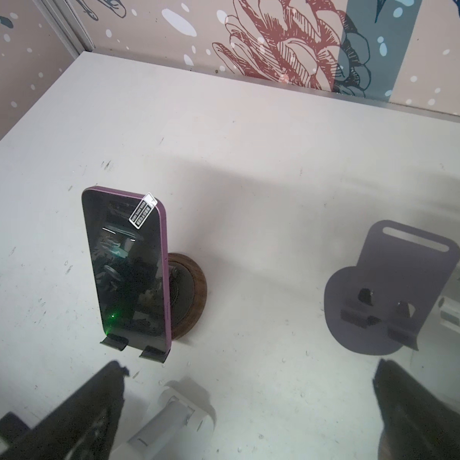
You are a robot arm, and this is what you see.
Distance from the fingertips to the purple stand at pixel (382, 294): 0.15 m.
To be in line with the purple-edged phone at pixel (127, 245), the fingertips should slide 0.10 m to the left.
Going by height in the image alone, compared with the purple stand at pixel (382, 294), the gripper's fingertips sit lower.
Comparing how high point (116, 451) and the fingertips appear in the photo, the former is lower.
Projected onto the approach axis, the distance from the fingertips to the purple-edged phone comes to 0.12 m.
